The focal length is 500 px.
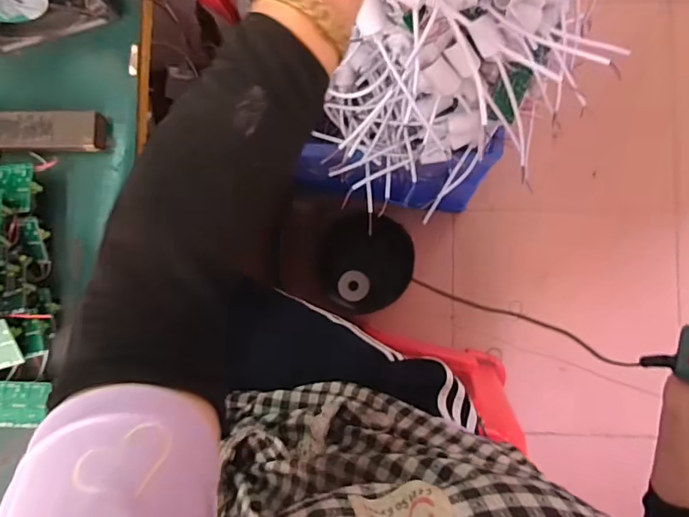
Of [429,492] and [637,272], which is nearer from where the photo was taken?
[429,492]

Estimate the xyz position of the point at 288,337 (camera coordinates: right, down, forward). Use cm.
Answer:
(-7.1, 10.3, 64.7)

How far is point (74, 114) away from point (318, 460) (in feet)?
1.111

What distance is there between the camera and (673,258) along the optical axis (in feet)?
3.764

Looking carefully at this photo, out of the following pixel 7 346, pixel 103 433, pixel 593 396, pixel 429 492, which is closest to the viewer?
pixel 103 433

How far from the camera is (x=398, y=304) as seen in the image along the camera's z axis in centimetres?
118.7

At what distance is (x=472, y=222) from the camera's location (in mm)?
1193

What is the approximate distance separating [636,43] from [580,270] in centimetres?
56.5

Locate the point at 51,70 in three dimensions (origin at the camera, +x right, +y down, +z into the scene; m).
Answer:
(-0.251, -0.162, 0.438)

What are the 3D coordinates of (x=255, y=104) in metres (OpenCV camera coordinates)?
(-0.047, -0.082, 0.268)

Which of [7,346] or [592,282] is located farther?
[592,282]

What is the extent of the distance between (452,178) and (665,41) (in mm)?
871

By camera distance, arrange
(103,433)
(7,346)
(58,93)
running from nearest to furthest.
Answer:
(103,433) < (7,346) < (58,93)

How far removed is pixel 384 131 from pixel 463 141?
10.9 cm

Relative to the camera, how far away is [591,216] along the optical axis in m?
1.184

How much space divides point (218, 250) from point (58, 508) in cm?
12.8

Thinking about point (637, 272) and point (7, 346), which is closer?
point (7, 346)

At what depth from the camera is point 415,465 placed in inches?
13.17

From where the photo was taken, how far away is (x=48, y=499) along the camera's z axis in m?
0.194

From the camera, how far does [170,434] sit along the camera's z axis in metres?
0.216

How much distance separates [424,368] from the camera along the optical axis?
0.554 metres

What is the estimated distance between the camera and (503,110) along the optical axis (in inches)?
24.67

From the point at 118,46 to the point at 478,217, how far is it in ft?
3.026
